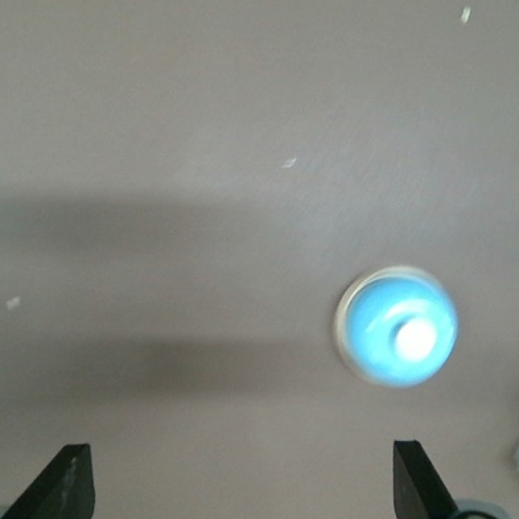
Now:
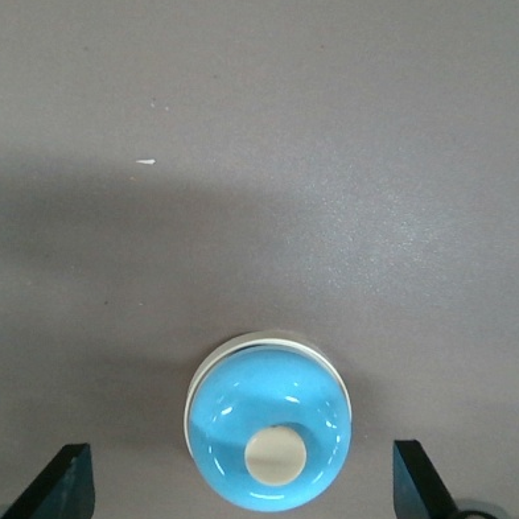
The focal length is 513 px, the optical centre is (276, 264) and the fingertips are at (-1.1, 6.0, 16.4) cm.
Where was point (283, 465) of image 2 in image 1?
[421, 346]
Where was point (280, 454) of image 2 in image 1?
[419, 338]
